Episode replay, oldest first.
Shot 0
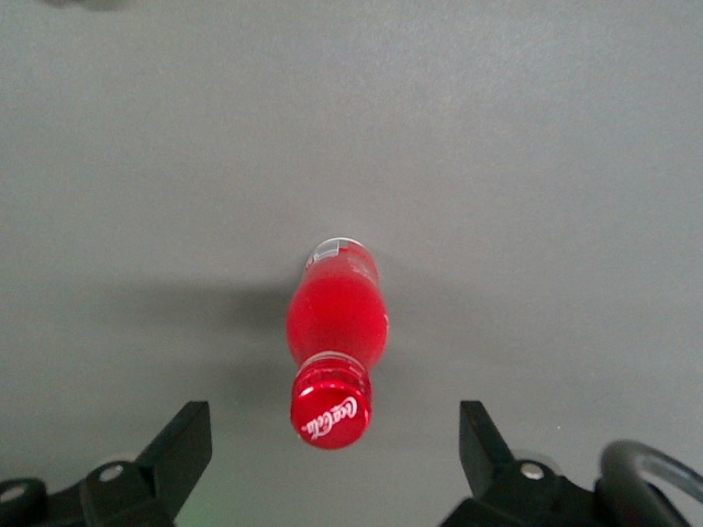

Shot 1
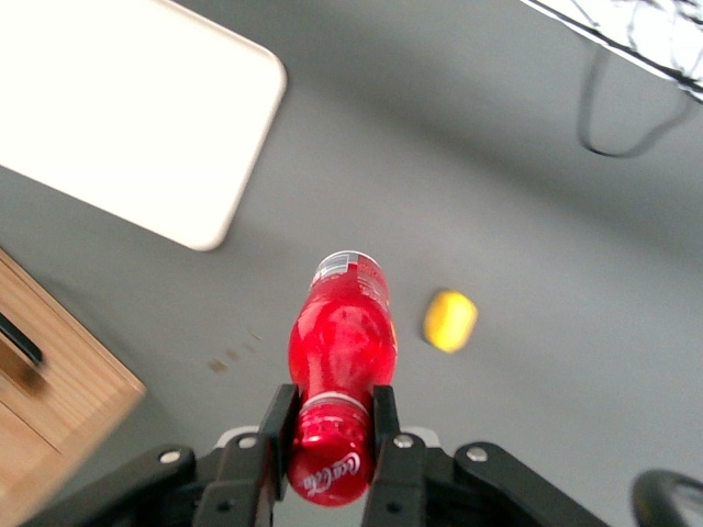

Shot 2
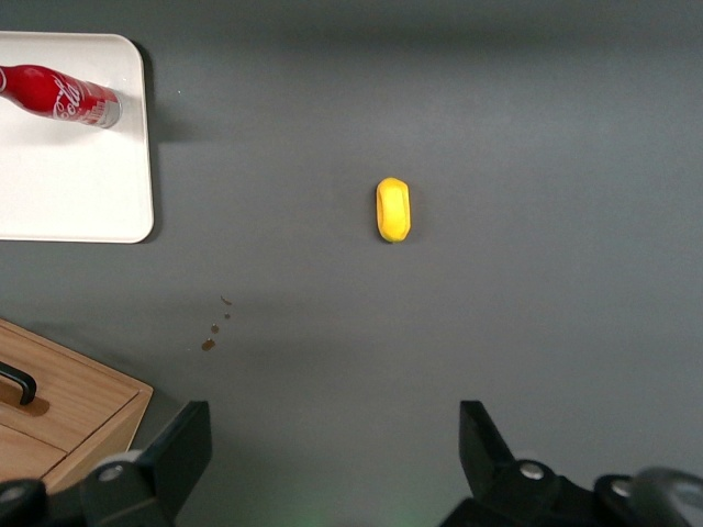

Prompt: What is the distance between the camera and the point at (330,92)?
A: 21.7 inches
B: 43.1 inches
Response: A

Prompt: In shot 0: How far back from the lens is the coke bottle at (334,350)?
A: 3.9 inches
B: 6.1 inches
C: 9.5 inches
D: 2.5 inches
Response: B

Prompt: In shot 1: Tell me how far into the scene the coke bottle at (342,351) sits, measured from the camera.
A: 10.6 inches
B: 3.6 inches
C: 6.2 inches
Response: C

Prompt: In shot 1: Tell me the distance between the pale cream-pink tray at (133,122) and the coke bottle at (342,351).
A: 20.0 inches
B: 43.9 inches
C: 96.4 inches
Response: A

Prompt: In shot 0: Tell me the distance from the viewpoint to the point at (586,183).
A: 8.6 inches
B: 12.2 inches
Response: B

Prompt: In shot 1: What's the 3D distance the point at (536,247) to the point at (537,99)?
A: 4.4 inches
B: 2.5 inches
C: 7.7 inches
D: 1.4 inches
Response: C

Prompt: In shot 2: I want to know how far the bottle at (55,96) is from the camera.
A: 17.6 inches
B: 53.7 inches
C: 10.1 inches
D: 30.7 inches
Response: A

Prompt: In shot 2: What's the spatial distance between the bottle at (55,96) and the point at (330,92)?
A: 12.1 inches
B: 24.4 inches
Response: A

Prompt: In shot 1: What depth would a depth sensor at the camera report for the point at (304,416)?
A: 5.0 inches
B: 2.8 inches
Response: A

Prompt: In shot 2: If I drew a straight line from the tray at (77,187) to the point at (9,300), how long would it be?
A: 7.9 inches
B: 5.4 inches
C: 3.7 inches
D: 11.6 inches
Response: A

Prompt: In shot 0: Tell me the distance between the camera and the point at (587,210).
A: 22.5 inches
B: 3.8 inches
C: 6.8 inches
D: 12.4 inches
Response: D

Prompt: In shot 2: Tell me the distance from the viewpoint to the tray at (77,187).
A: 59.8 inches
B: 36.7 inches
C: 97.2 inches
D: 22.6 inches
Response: D

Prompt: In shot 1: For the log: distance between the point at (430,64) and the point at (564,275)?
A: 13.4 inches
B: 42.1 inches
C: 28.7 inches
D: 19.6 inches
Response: A

